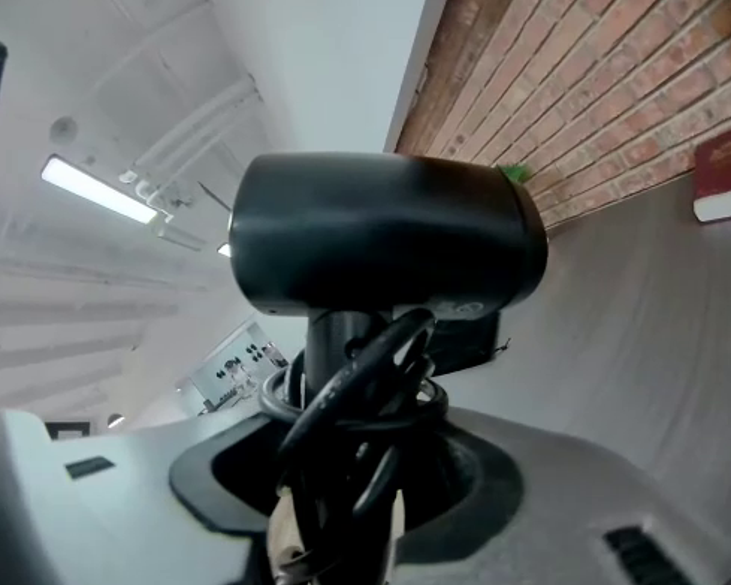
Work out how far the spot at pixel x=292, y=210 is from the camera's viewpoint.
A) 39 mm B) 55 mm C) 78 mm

C

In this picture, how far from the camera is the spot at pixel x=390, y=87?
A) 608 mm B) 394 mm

A

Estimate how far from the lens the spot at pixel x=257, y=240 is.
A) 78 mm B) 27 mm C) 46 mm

A

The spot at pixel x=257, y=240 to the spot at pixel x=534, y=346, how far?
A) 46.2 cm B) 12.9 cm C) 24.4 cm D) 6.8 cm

A

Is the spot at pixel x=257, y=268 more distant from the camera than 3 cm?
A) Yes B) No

A

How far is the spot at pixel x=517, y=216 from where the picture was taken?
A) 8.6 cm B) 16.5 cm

A

